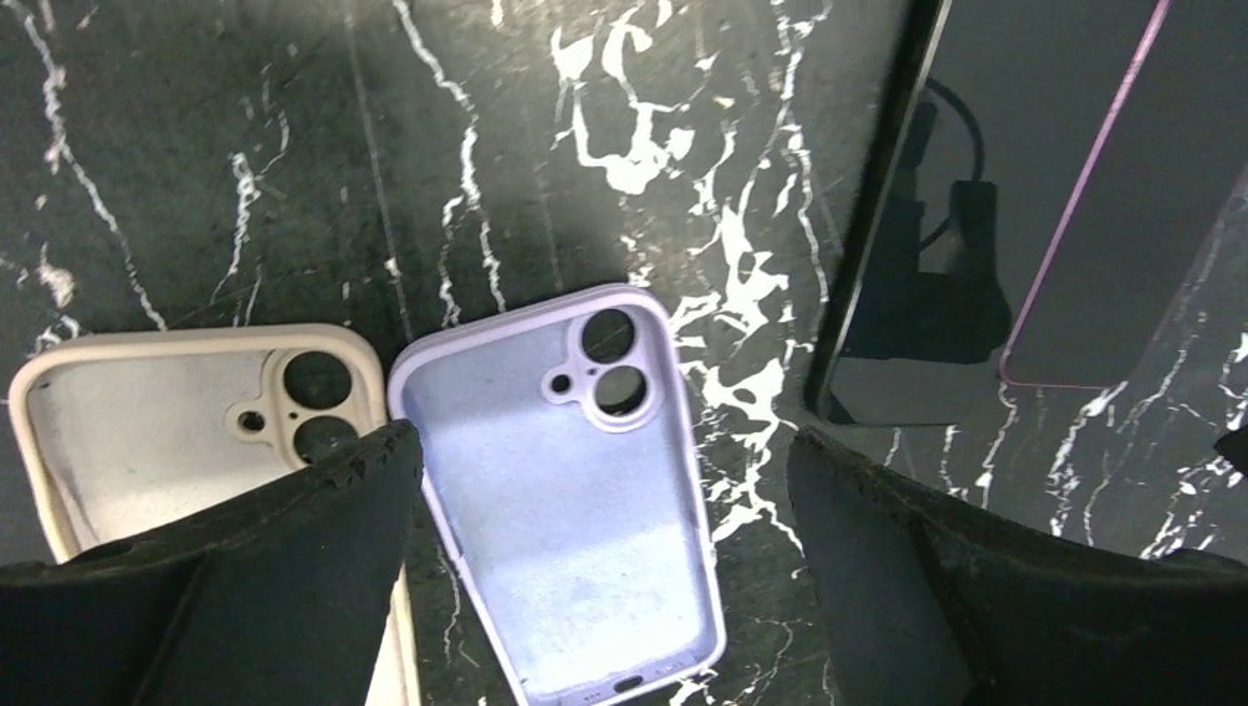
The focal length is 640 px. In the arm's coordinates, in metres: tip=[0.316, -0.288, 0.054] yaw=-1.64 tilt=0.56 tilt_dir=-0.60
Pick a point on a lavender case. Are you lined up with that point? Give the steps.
Lavender case: at (561, 489)
Going straight down, the gripper lands at: (568, 378)
Offset right in the image ≈ -0.002 m
Offset up in the image ≈ -0.036 m
Image right, in the arm's axes = (cos(yaw), sin(yaw)) = (cos(-1.64), sin(-1.64)) = (-0.069, -0.998)
Image up, in the arm's axes = (-sin(yaw), cos(yaw)) = (0.998, -0.069)
Move = offset right · image right + offset up · image up = -0.002 · (-0.069, -0.998) + (-0.036) · (0.998, -0.069) = (-0.036, 0.004) m
Goal = tip + move = (0.316, -0.288) + (-0.036, 0.004) = (0.280, -0.284) m
Length of the move = √((-0.036)² + 0.004²) = 0.036 m
Lined up (within 0.02 m)? 0.036 ≥ 0.02, so no
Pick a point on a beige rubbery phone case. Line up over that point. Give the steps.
Beige rubbery phone case: at (127, 400)
Going straight down, the gripper lands at: (568, 378)
Offset right in the image ≈ -0.106 m
Offset up in the image ≈ 0.009 m, after correcting for the viewing angle (in raw pixels, the point is below the landing spot)
Image right, in the arm's axes = (cos(yaw), sin(yaw)) = (cos(-1.64), sin(-1.64)) = (-0.069, -0.998)
Image up, in the arm's axes = (-sin(yaw), cos(yaw)) = (0.998, -0.069)
Move = offset right · image right + offset up · image up = -0.106 · (-0.069, -0.998) + 0.009 · (0.998, -0.069) = (0.016, 0.105) m
Goal = tip + move = (0.316, -0.288) + (0.016, 0.105) = (0.332, -0.183) m
Length of the move = √(0.016² + 0.105²) = 0.106 m
Already lined up (within 0.02 m)? 0.106 ≥ 0.02, so no
